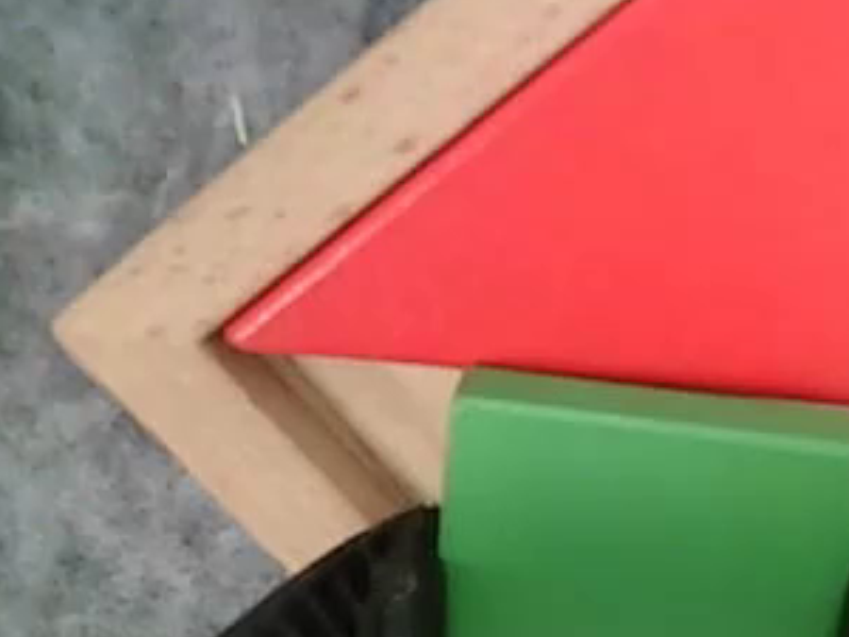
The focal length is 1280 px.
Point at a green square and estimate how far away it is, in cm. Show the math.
Pixel: (649, 542)
Opposite edges: (441, 562), (843, 607)
Size in pixels = √((843 − 441)² + (607 − 562)²) = 405 px
Physical size ≈ 3.6 cm
Distance from the camera = focal length × physical size / size in pixels = 1280 × 3.6 / 405 = 11.4 cm
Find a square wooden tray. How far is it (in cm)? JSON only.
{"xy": [493, 18], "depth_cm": 11.7}
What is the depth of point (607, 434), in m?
0.111
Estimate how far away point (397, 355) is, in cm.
12.7
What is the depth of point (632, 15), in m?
0.117
